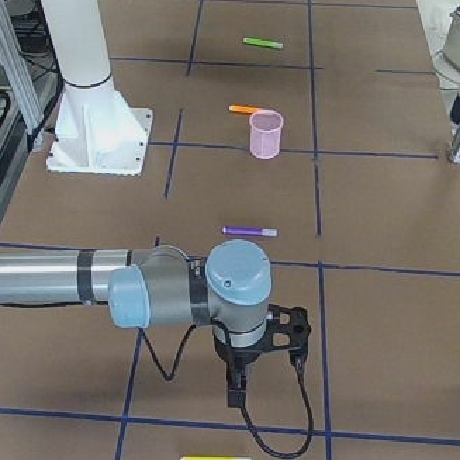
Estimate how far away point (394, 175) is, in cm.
141.7
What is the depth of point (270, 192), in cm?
137.8
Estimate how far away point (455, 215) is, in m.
1.325
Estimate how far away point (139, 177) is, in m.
1.403
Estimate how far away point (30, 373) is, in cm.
108.2
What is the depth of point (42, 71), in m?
1.345
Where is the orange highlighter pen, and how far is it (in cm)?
(232, 107), 157.2 cm
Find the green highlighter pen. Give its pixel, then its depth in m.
(253, 41), 1.777 m
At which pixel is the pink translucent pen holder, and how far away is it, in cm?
(265, 131), 139.5 cm
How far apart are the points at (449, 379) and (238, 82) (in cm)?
109.7
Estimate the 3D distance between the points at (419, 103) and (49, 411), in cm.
136.0
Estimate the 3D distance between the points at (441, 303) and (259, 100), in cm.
83.3
